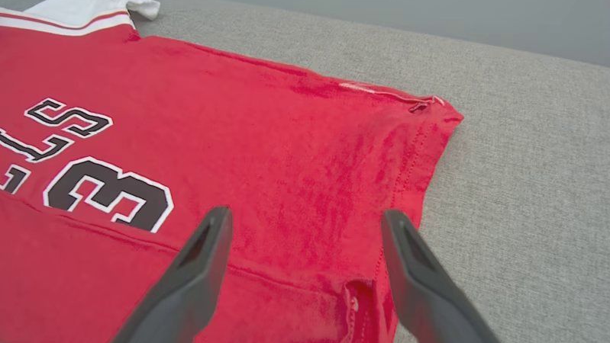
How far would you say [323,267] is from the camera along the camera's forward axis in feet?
0.638

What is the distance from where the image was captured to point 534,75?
30.9cm

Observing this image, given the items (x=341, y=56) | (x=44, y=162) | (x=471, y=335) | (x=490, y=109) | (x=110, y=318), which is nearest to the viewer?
(x=471, y=335)

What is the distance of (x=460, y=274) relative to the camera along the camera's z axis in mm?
198

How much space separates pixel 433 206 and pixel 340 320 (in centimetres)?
8.9

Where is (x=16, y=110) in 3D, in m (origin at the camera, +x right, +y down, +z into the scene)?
(-0.220, -0.047, 0.274)

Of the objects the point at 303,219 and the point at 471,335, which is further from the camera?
the point at 303,219

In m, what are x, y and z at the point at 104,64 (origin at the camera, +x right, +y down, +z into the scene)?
(-0.167, -0.089, 0.308)

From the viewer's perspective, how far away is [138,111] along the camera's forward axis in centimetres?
27.2

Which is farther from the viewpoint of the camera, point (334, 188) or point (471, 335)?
point (334, 188)

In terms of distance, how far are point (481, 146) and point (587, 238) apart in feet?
0.261

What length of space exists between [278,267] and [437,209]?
9.9cm

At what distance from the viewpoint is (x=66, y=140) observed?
25.4 centimetres

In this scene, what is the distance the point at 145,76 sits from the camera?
29.7cm

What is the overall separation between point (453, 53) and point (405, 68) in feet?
0.173

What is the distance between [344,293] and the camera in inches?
7.25

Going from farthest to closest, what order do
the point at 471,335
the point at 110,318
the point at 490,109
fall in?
the point at 490,109 > the point at 110,318 > the point at 471,335

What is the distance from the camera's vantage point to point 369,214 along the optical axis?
0.209m

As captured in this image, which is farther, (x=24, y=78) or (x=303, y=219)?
(x=24, y=78)

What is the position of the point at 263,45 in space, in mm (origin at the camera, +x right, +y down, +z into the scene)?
(-37, -110, 328)

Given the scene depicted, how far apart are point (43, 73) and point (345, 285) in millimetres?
296

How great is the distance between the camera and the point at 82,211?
0.220 metres

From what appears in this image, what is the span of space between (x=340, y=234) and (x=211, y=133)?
0.379 ft
